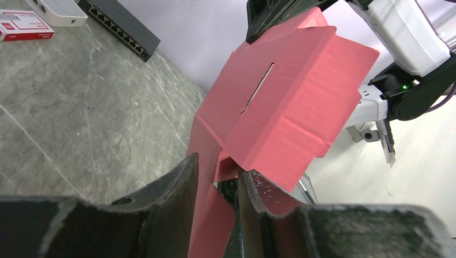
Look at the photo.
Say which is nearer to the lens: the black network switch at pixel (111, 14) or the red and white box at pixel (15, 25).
The red and white box.
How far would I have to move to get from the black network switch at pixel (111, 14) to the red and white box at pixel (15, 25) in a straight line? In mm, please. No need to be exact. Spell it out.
Two hundred eight millimetres.
